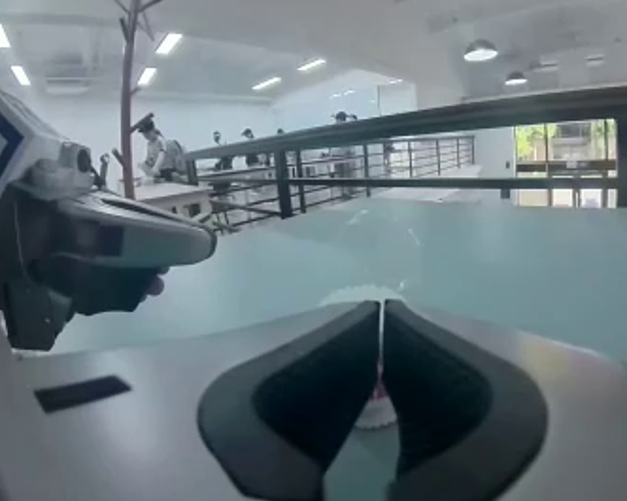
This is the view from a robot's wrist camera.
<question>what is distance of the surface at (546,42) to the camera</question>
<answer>3.4 m</answer>
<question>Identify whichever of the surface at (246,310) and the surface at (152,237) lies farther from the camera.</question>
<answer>The surface at (246,310)</answer>
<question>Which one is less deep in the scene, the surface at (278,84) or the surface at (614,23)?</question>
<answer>The surface at (614,23)</answer>
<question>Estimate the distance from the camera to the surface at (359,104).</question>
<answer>5.2 m</answer>
